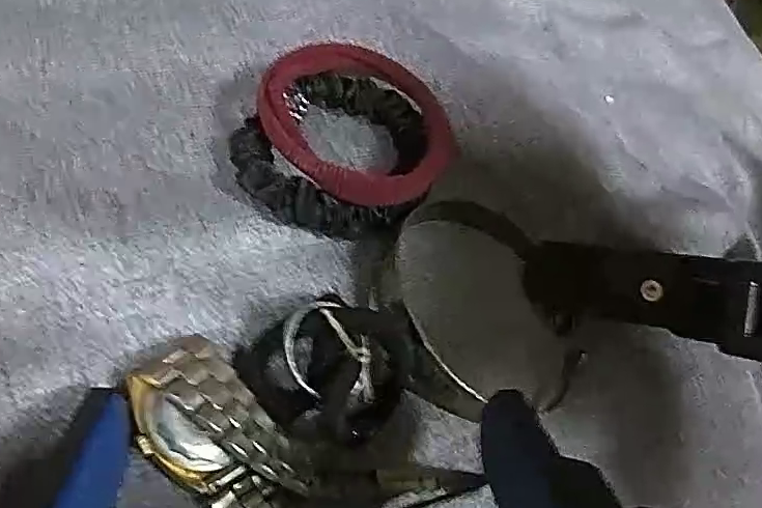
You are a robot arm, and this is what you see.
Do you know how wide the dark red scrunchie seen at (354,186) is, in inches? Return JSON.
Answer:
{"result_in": 2.0}
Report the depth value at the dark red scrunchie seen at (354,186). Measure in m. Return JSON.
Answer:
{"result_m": 0.151}
